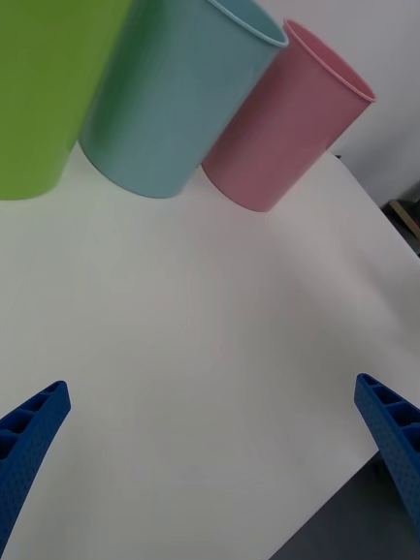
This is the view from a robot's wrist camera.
camera to point x=340, y=550 longer than camera to point x=223, y=256? Return JSON.
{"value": true}

How long would a straight line from point x=223, y=256 to point x=25, y=76 be? Give it in m. Return JSON.
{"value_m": 0.285}

How far is point x=278, y=486 from me, looking through this camera? Give it in m. Return JSON.
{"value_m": 0.327}

checking depth order, point x=267, y=427 or point x=25, y=76 nearer the camera? Return JSON.
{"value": "point x=25, y=76"}

Tell me whether point x=226, y=465 is closer to the camera than point x=122, y=109. Return JSON.
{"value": true}

